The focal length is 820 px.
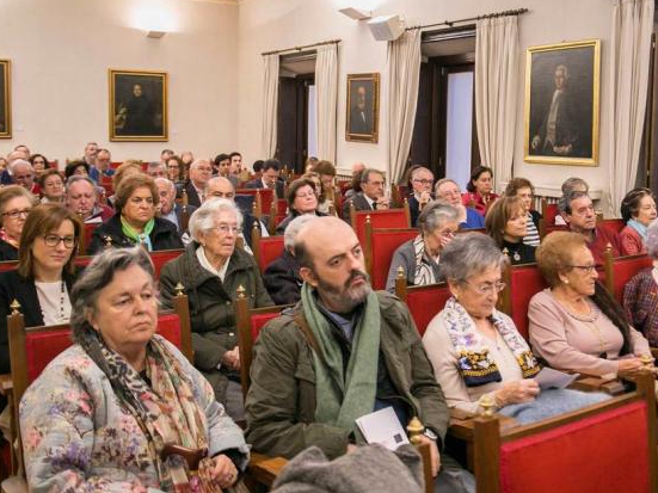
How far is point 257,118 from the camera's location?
16148 millimetres

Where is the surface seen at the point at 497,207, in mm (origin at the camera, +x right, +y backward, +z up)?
(1033, -5021, 242)

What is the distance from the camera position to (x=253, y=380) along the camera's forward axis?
8.70ft

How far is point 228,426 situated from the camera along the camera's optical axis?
255 cm

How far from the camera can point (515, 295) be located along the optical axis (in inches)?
151

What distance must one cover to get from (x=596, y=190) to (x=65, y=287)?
655 centimetres

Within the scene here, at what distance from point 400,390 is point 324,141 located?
11.2 meters

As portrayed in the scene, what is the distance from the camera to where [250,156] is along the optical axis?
1653 centimetres

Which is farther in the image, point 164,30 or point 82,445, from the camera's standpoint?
point 164,30

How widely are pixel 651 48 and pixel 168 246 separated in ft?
18.1

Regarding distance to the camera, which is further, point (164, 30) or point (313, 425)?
point (164, 30)

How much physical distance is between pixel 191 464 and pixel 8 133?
13679mm

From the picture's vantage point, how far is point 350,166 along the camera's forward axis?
13222 mm

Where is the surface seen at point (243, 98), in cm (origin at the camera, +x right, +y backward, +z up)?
(-174, -1672, 300)

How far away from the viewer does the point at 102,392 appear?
88.0 inches

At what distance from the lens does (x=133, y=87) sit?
51.7ft

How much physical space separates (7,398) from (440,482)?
1.69 metres

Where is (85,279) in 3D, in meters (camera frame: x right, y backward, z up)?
(-0.71, -2.41, -0.10)

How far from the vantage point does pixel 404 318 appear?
285 centimetres

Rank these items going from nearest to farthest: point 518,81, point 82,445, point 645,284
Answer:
point 82,445
point 645,284
point 518,81

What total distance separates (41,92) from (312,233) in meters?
13.6

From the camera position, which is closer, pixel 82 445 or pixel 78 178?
pixel 82 445

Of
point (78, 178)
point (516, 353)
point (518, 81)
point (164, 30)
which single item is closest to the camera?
point (516, 353)
